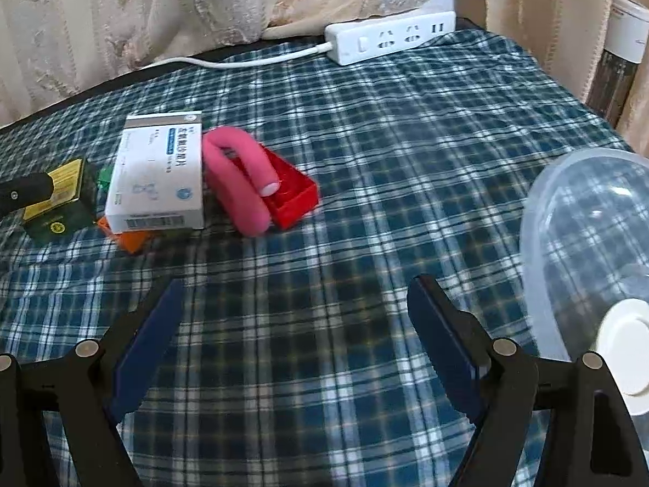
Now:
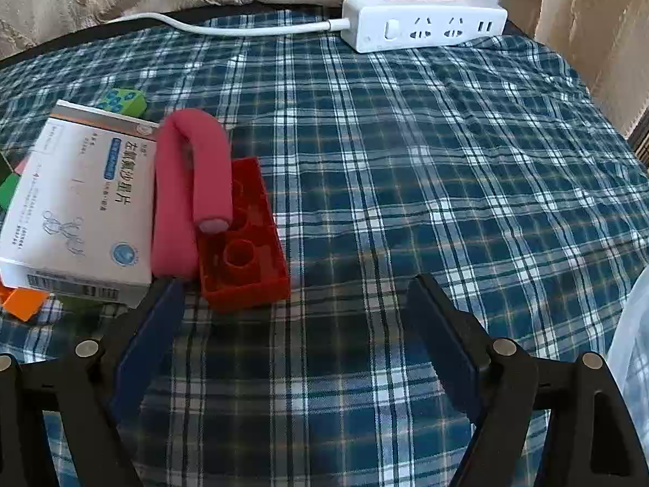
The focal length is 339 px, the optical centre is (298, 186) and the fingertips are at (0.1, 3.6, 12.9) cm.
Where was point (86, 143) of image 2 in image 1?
[152, 137]
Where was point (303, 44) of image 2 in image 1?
[301, 65]
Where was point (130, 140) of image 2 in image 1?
[182, 126]
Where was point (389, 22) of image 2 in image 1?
[360, 39]
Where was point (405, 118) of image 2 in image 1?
[377, 102]
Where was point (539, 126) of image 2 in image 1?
[481, 91]
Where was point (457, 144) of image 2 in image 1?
[414, 111]
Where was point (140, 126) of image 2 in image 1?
[188, 116]
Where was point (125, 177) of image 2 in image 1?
[181, 150]
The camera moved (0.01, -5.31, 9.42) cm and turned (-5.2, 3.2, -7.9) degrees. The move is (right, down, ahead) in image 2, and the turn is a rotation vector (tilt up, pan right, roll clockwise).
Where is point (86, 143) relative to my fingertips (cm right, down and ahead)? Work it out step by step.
Match in image 1: (152, 137)
Lens distortion: too large to triangulate
Estimated depth ≈ 13.6 cm
Right of the camera ≈ -9.9 cm
Down from the camera ≈ -2.0 cm
From the fingertips = (right, down, depth) - fingertips = (-9.9, -2.0, 13.6) - (0.1, 3.6, 12.9) = (-10.0, -5.6, 0.7) cm
If I closed now, would that point be between the fingertips? no
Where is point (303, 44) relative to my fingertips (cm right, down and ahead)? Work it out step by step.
Match in image 1: (301, 65)
Lens distortion: too large to triangulate
Estimated depth ≈ 27.7 cm
Right of the camera ≈ 0.5 cm
Down from the camera ≈ -12.4 cm
From the fingertips = (right, down, depth) - fingertips = (0.5, -12.4, 27.7) - (0.1, 3.6, 12.9) = (0.4, -16.0, 14.8) cm
If I closed now, would that point be between the fingertips? no
